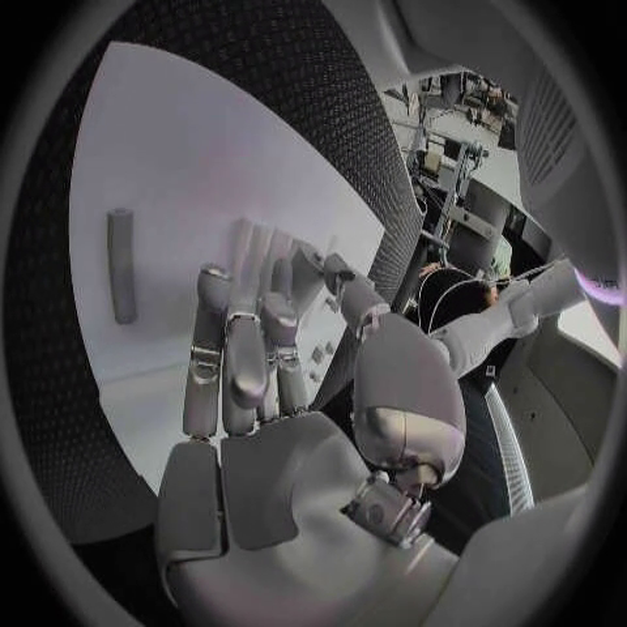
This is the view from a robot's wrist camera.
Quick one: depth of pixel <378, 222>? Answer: 27.0 centimeters
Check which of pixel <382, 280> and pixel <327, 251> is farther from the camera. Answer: pixel <382, 280>
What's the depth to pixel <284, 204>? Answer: 13.2 centimeters
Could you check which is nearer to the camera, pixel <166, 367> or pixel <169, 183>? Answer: pixel <169, 183>
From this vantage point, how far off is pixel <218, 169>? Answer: 8.6 centimeters
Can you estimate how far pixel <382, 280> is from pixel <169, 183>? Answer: 45.0 centimeters
